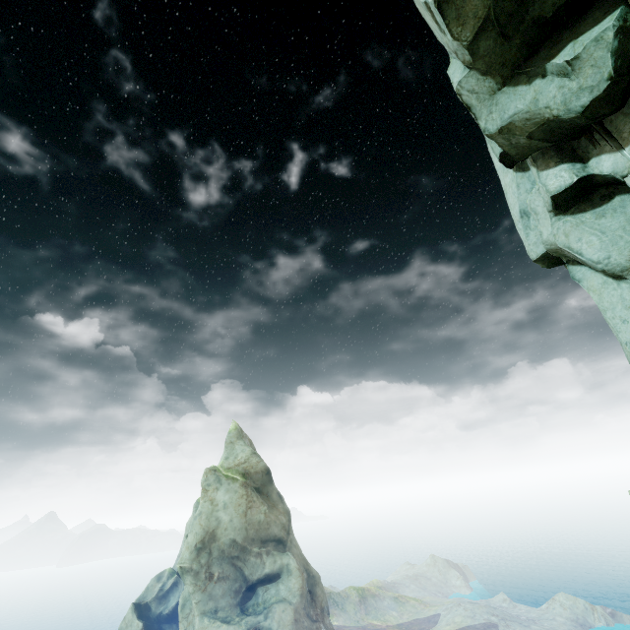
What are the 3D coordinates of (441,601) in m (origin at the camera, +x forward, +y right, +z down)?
(63.88, 25.65, 58.19)

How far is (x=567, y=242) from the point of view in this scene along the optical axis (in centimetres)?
633

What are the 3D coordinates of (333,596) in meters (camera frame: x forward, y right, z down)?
(59.19, 3.42, 52.81)

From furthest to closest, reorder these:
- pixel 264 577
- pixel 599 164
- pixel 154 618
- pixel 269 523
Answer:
1. pixel 154 618
2. pixel 269 523
3. pixel 264 577
4. pixel 599 164

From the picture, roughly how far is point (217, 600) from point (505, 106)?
45.7 m

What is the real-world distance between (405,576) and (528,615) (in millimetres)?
29734

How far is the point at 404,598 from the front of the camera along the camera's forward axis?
61219 millimetres

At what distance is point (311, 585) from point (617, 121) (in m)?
46.9

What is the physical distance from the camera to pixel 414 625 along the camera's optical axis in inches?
2066

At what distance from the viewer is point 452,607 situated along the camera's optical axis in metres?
52.9

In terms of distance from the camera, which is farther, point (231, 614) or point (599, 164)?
point (231, 614)

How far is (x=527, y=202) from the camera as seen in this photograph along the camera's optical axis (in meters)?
7.15

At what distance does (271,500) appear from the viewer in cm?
4172

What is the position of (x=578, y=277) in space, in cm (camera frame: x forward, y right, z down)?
(676, 565, -81)

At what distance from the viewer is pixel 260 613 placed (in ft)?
105

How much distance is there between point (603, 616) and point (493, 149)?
79.4 m

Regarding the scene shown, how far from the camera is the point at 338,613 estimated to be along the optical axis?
56031mm

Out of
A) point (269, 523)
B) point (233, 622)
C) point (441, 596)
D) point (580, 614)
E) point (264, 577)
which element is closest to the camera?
point (233, 622)

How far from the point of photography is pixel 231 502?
38.8 m

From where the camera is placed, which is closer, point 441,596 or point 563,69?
point 563,69

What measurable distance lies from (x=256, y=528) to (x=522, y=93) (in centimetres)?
4477

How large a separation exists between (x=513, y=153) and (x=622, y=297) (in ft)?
11.7

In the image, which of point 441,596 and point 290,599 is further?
point 441,596
